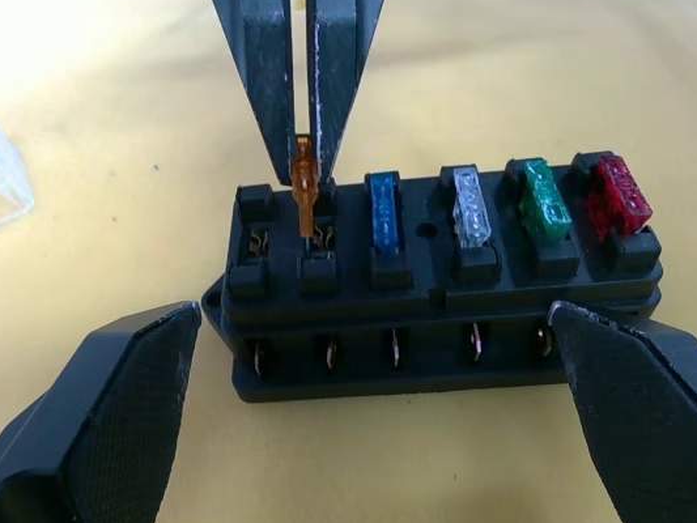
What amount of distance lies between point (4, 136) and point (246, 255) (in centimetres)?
15.4

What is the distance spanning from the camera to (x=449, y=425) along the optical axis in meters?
0.116

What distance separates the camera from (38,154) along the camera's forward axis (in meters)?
0.193

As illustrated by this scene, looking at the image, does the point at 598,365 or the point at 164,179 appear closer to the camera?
the point at 598,365

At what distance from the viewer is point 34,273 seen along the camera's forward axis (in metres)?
0.153

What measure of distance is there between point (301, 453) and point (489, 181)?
7.7 cm

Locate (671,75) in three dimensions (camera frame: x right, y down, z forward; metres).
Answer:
(0.113, -0.065, 0.185)

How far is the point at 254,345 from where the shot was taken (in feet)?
0.363

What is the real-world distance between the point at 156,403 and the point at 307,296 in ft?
0.121

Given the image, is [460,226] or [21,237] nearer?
[460,226]

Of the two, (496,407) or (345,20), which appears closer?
(345,20)

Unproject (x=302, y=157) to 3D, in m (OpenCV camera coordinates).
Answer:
(-0.010, -0.022, 0.110)

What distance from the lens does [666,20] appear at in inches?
8.16

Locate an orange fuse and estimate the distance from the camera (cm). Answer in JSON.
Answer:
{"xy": [305, 182], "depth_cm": 11.1}

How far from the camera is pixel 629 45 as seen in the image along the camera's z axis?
7.83 inches

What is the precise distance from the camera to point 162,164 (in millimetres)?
181

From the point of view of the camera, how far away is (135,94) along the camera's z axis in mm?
213

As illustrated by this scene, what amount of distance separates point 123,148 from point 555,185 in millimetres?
151
